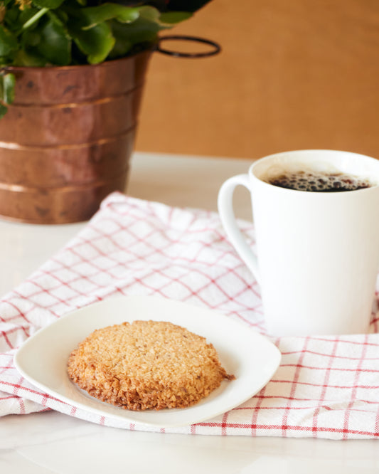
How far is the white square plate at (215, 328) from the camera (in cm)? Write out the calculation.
Opposite edges: (30, 338), (263, 388)
True size ≈ 15.2 cm
Apparent size = √((263 - 30)² + (388 - 338)²) = 238 px
Focal length ≈ 1410 px
Distance = focal length · true size / apparent size = 1410 · 15.2 / 238 = 90.1 cm
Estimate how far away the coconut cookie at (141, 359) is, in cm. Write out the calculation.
Opposite edges: (68, 375), (234, 376)
True size ≈ 10.2 cm
Apparent size = √((234 - 68)² + (376 - 375)²) = 166 px
Distance = focal length · true size / apparent size = 1410 · 10.2 / 166 = 86.6 cm
